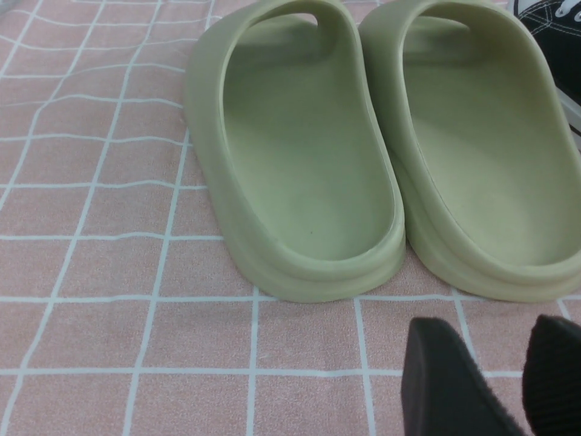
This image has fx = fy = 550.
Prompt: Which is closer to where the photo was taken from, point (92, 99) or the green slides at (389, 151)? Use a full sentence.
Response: Comparing point (92, 99) with the green slides at (389, 151), the nearer to the camera is the green slides at (389, 151).

